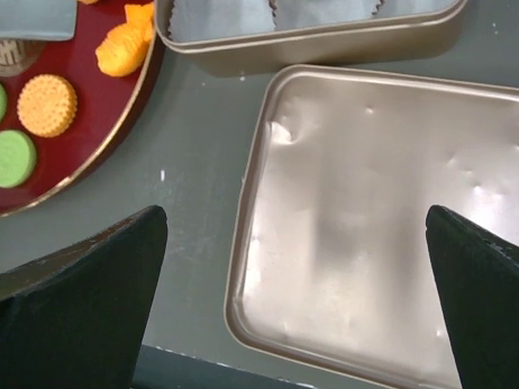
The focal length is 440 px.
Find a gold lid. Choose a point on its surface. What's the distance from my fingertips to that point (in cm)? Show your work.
Where the fingertips would meet: at (295, 216), depth: about 14.9 cm
Gold lid: at (419, 175), depth: about 27.4 cm
Forward = object depth - fingertip depth = 27.4 - 14.9 = 12.5 cm
Right of the fingertips: about 7.4 cm
Down from the fingertips: about -0.8 cm
Distance = sqrt(forward^2 + right^2 + down^2) = sqrt(12.5^2 + 7.4^2 + (-0.8)^2) = 14.5 cm
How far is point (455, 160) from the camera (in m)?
0.270
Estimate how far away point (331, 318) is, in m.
0.276
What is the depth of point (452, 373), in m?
0.256
